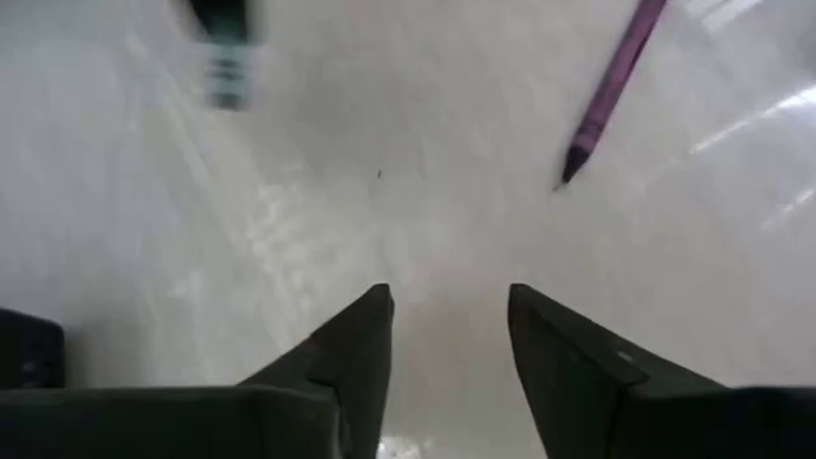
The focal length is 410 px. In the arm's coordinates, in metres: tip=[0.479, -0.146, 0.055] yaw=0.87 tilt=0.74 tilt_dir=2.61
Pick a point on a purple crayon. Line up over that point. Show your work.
Purple crayon: pixel (590, 128)
Where the gripper would land: (457, 328)
Gap right in the image ≈ 0.054 m
Gap up in the image ≈ 0.071 m
Image right, in the arm's axes = (cos(yaw), sin(yaw)) = (cos(0.87), sin(0.87)) = (0.645, 0.764)
Image up, in the arm's axes = (-sin(yaw), cos(yaw)) = (-0.764, 0.645)
Move = gap right * image right + gap up * image up = 0.054 * (0.645, 0.764) + 0.071 * (-0.764, 0.645) = (-0.019, 0.087) m
Target = tip + move = (0.479, -0.146) + (-0.019, 0.087) = (0.460, -0.059) m
Distance to move = sqrt((-0.019)^2 + 0.087^2) = 0.089 m
Lined up before the move (within 0.02 m)? 0.089 >= 0.02, so no
